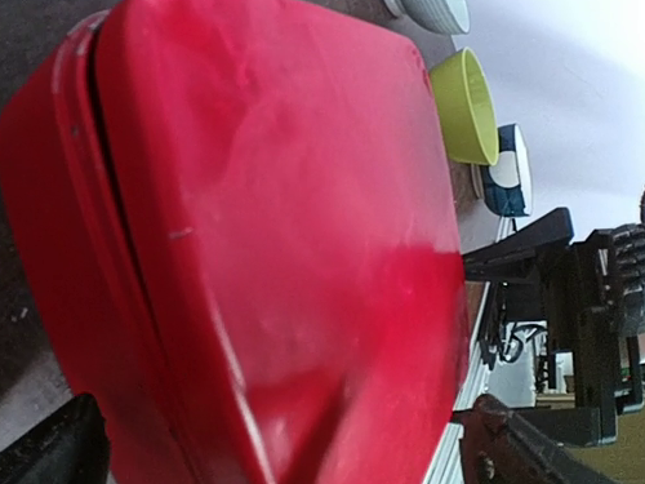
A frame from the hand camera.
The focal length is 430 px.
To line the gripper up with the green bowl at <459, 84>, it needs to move 14.4 centimetres to the right.
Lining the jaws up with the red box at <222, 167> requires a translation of 1.2 centimetres to the left and 6.0 centimetres up.
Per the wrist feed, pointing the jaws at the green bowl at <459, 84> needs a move up.
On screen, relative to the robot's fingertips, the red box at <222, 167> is higher.
